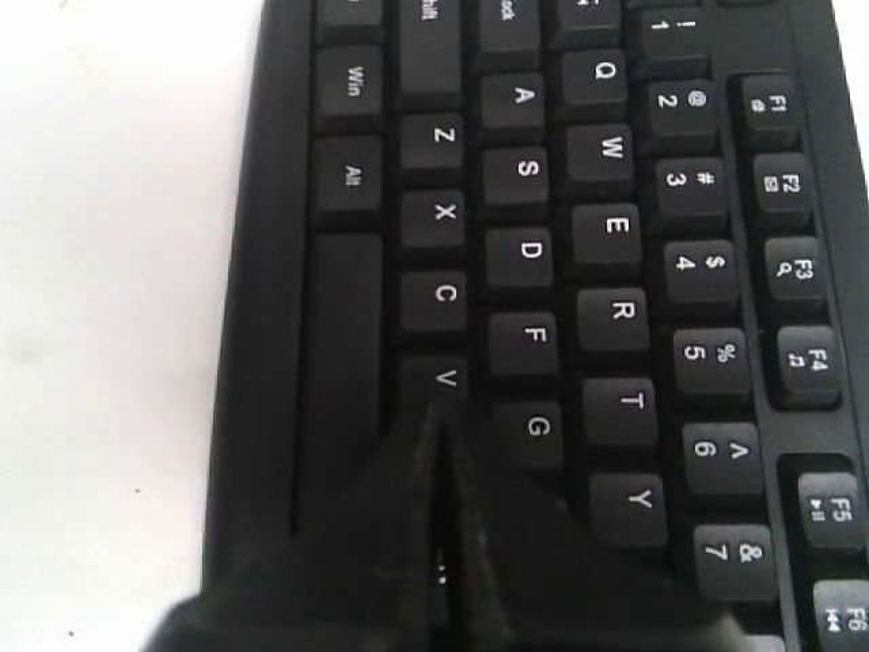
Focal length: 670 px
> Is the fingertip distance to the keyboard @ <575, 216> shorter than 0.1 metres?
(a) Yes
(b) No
a
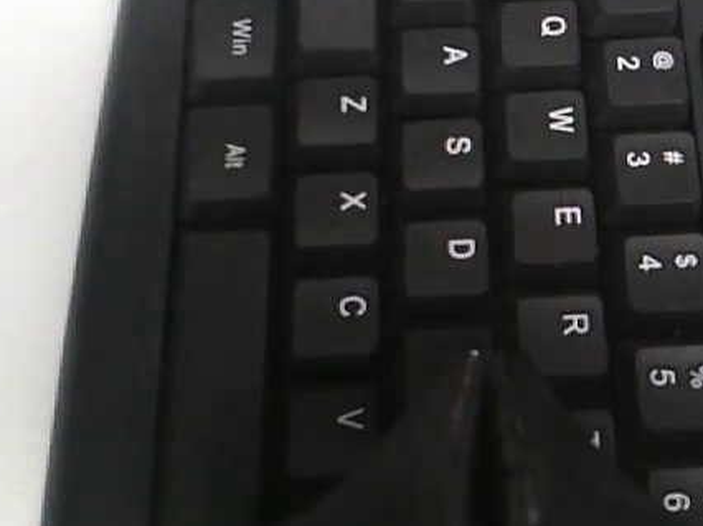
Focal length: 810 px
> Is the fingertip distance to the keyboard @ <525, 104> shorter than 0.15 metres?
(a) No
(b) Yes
b
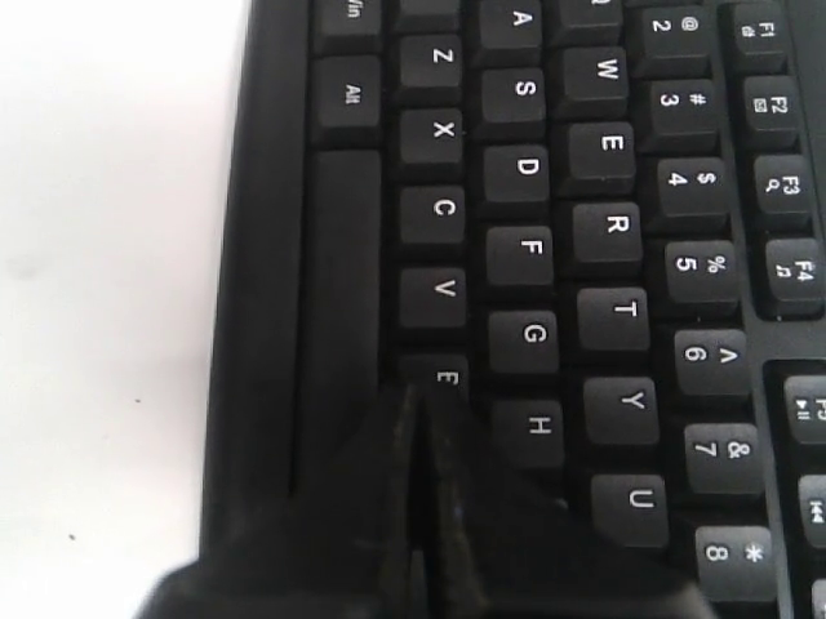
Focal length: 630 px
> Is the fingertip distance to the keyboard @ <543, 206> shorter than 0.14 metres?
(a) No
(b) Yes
b
